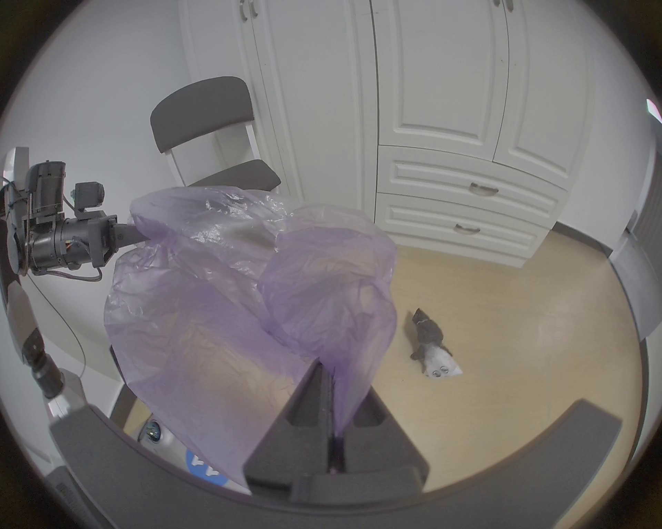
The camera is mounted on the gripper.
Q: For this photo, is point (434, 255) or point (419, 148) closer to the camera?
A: point (419, 148)
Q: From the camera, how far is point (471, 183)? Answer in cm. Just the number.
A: 49.3
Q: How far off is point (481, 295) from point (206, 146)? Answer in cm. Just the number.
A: 145.9
